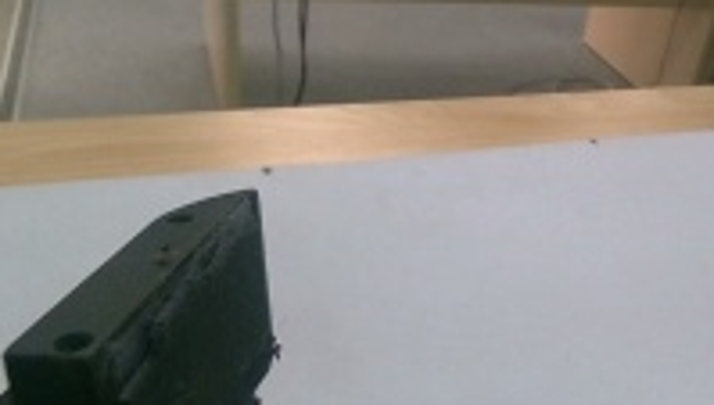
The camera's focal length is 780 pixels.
[request] Looking at this photo, what's the depth of pixel (x=84, y=91) in m?
[reply] 1.95 metres
[request] camera to pixel (x=478, y=19) distance pls
Use m.
[reply] 2.57 metres
[request] Quick one: depth of pixel (x=705, y=356) in m?
[reply] 0.32 metres
[request] how far apart pixel (x=378, y=62) and pixel (x=550, y=51)
Use m.
[reply] 0.57 metres
[request] What's nearer the camera in this picture, pixel (x=640, y=385) or pixel (x=378, y=62)?
[reply] pixel (x=640, y=385)
[request] Pixel (x=84, y=91) and pixel (x=321, y=209): distance in m?
[reply] 1.69 metres
[request] Which is the more distant of pixel (x=550, y=51) and pixel (x=321, y=209)?
[reply] pixel (x=550, y=51)
